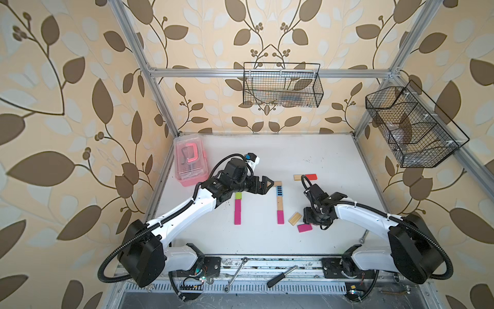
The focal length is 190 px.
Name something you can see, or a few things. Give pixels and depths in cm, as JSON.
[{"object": "blue striped block", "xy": [280, 190], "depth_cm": 95.6}, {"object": "natural wood block upright", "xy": [279, 199], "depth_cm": 93.5}, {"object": "silver wrench on rail", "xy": [226, 289], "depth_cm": 70.2}, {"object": "black handled screwdriver", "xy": [276, 279], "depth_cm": 72.1}, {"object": "pink plastic storage box", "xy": [191, 165], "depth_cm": 96.9}]
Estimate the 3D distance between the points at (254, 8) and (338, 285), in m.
1.117
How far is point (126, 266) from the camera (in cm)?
43.0
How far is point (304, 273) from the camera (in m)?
0.744
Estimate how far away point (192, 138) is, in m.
1.083
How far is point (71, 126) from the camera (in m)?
0.567
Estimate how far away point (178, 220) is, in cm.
46.4
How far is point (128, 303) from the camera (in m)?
0.691
